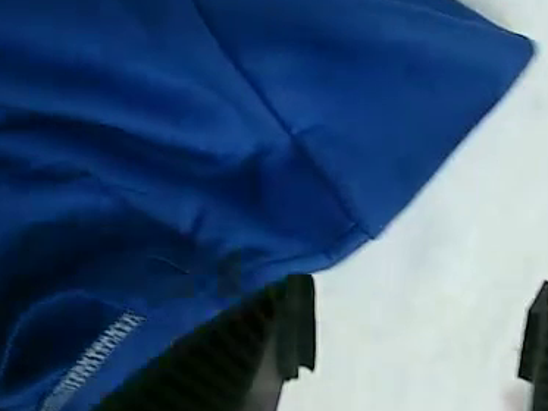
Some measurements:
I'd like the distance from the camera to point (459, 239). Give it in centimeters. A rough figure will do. About 23 cm.
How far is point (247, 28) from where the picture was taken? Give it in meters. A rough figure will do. About 0.22 m.
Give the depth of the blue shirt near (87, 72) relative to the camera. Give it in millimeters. About 213 mm.
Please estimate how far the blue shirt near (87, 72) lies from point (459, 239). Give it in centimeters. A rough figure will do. About 14 cm.
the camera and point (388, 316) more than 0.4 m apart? No.
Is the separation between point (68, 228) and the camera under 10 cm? No.
